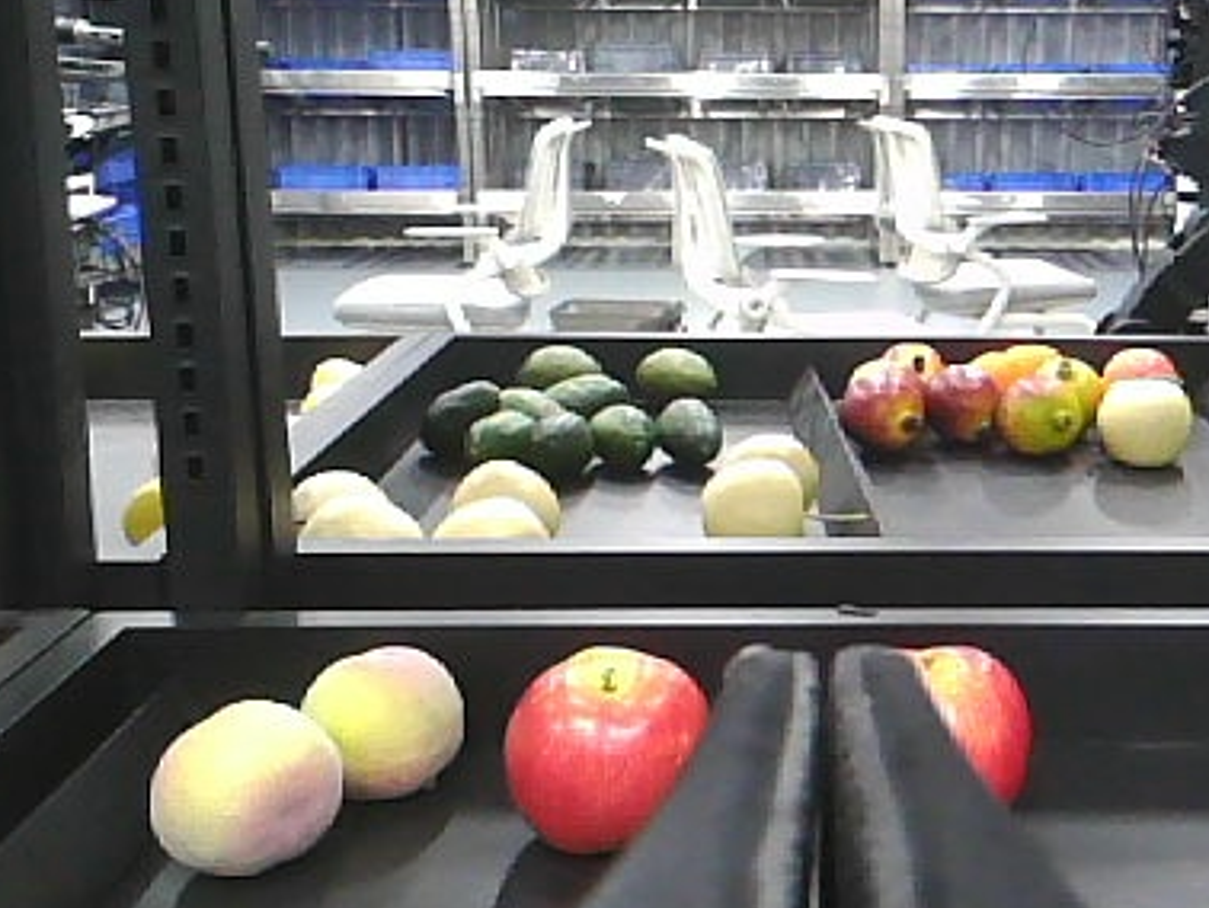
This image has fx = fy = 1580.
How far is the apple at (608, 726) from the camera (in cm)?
71.1
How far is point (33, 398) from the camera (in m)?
0.885
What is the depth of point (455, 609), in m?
0.957
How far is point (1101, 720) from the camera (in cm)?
86.3
